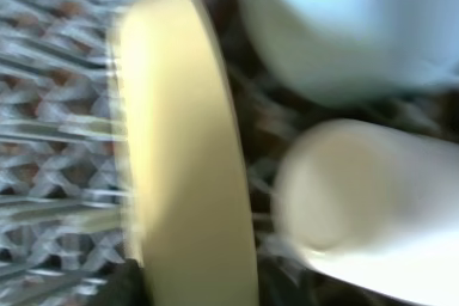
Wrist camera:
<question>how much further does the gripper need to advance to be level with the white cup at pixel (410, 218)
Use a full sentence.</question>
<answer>Along where the gripper points, the separation between its tips and the white cup at pixel (410, 218) is 3.1 centimeters.</answer>
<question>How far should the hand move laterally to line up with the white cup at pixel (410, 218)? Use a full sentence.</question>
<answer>The left/right gap between the gripper fingers and the white cup at pixel (410, 218) measures 7.1 centimeters to the right.</answer>
